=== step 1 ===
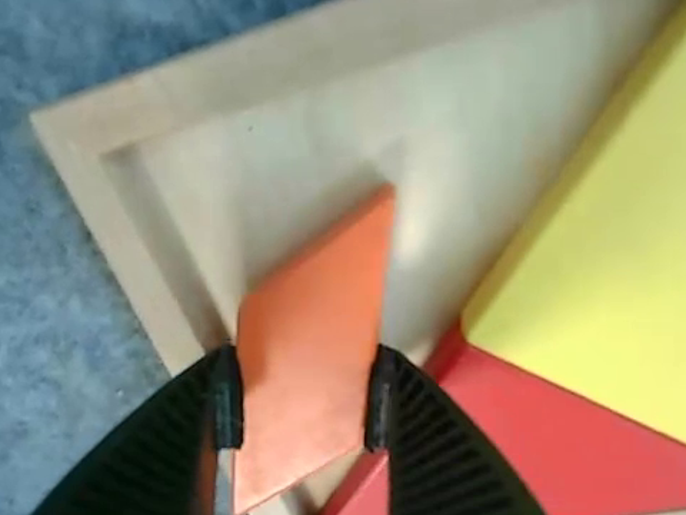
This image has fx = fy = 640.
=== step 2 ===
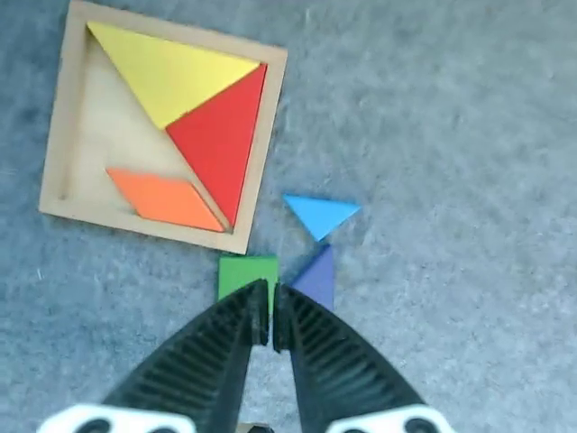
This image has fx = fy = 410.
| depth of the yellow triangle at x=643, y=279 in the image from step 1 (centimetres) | 10.4 |
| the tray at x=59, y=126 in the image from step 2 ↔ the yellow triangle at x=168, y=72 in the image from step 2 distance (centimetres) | 6.8 |
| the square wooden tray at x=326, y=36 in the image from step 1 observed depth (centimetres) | 9.3 |
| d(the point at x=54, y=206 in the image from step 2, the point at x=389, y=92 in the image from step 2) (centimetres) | 20.6 |
